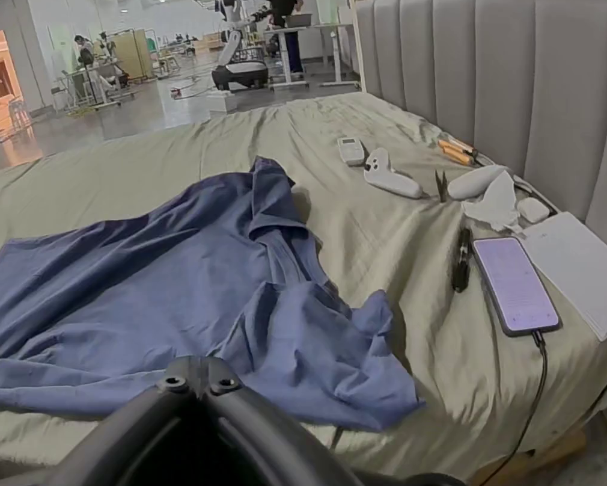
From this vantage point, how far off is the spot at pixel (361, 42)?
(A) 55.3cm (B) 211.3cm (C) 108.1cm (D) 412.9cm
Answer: C
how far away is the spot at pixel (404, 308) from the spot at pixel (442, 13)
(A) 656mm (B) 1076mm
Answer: A
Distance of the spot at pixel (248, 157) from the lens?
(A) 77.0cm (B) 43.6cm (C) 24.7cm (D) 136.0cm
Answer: A
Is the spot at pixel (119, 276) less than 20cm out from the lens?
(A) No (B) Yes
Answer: A
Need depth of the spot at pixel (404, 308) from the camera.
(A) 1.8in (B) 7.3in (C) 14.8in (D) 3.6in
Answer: C
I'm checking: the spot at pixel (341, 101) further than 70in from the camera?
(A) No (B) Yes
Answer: A
